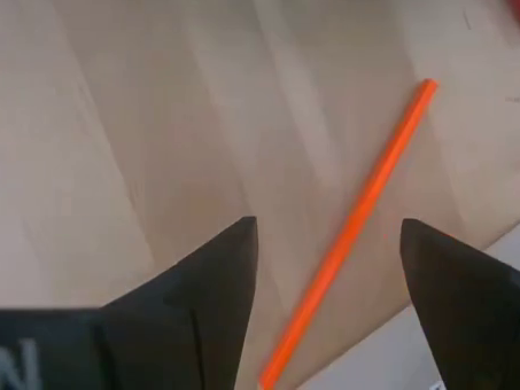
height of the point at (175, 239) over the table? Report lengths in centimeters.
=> Measured up from the table, the point at (175, 239) is at 0.0 cm.
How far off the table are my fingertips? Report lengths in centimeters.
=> The fingertips are 6.3 cm off the table.
